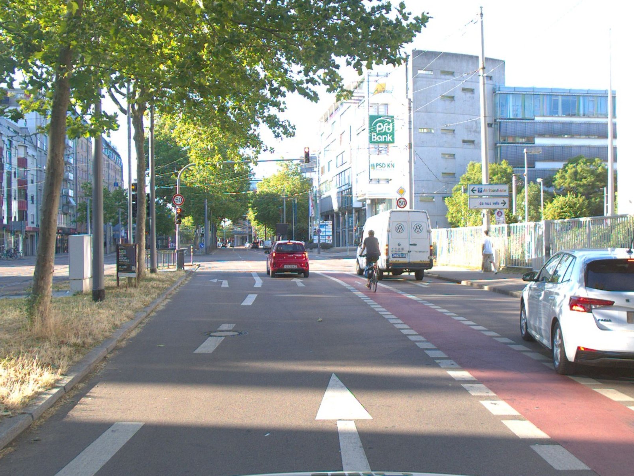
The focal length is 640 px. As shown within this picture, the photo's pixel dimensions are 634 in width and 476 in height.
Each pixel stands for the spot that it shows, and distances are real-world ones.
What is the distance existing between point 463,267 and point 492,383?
2525cm

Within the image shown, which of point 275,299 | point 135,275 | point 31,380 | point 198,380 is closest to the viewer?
point 31,380

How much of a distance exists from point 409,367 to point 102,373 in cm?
357

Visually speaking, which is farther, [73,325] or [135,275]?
[135,275]

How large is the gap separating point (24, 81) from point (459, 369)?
24.3 feet

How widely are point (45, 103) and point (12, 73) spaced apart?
2.61 meters

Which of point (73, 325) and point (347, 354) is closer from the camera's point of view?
point (347, 354)

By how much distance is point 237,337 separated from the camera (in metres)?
9.98

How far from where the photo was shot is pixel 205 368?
7.59 m

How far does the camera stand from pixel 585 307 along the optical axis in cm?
680

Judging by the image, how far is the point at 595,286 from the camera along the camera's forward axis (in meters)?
6.90

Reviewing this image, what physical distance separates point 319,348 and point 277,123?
1297 cm

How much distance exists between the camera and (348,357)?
829 cm

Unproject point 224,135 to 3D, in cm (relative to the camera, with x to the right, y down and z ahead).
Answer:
(-351, -375, 2448)

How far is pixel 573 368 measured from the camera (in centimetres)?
705

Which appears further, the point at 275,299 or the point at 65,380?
the point at 275,299

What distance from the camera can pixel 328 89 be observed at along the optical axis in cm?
1274

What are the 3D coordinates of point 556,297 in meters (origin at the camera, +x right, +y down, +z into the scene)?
(2.91, 0.69, 7.74)

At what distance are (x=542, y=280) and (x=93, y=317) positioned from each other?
7.16 m

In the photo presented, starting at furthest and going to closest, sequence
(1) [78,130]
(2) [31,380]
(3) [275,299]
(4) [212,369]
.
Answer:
(3) [275,299]
(1) [78,130]
(4) [212,369]
(2) [31,380]

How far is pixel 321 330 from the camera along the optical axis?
10.8m

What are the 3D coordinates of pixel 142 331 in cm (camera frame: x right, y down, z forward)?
(-291, 148, 1073)

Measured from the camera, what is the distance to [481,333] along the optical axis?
34.6 feet
